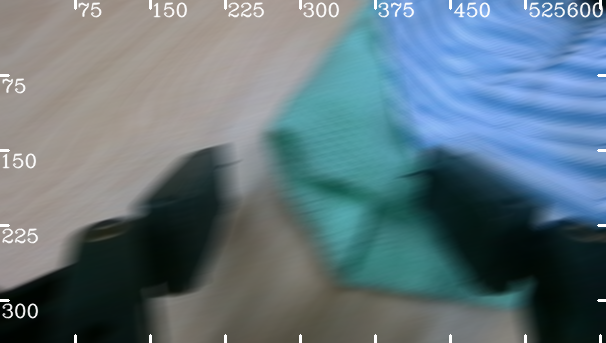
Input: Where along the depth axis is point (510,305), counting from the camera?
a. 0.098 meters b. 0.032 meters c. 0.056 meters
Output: a. 0.098 meters
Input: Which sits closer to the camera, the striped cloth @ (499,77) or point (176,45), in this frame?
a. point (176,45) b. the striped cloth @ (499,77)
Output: b. the striped cloth @ (499,77)
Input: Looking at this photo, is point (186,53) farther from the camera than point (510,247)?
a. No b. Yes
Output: b. Yes
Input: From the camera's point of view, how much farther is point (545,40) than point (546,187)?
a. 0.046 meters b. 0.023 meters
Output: b. 0.023 meters
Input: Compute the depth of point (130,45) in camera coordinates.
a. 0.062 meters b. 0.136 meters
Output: b. 0.136 meters
